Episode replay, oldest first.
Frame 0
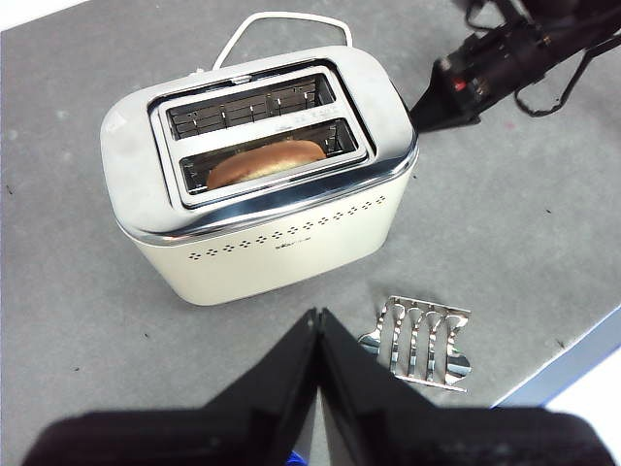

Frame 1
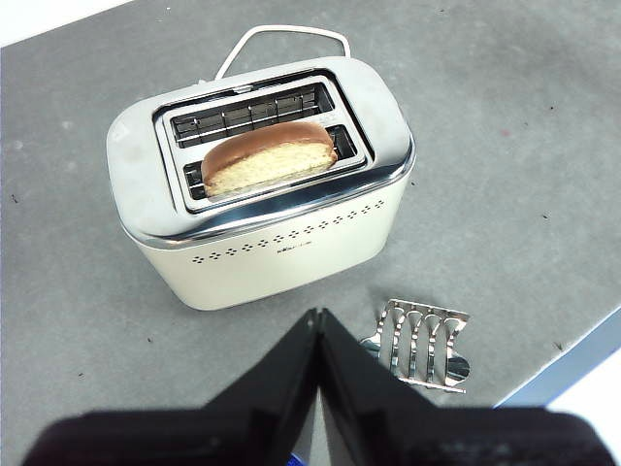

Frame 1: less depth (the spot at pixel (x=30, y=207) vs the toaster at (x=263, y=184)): the toaster at (x=263, y=184)
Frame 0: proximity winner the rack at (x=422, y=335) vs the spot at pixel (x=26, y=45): the rack at (x=422, y=335)
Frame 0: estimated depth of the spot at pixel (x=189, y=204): 32 cm
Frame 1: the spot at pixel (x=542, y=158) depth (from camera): 59 cm
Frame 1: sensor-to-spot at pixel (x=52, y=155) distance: 58 cm
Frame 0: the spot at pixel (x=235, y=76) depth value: 38 cm
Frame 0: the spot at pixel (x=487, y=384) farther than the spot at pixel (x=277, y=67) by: 6 cm
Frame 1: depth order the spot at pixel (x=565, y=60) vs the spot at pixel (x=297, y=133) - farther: the spot at pixel (x=565, y=60)
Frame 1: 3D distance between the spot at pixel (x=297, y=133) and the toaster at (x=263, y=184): 5 cm
